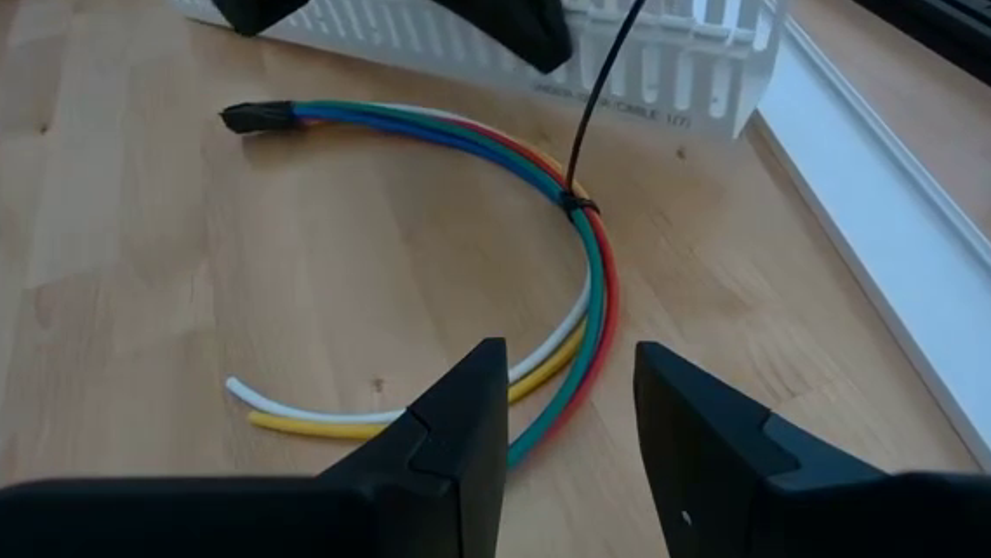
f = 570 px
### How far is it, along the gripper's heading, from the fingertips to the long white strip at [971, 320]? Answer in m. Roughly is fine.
about 0.09 m

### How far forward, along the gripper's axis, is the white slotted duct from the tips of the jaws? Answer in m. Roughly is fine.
about 0.14 m

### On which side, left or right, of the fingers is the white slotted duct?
right

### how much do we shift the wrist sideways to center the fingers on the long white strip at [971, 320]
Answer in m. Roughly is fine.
0.16 m to the right

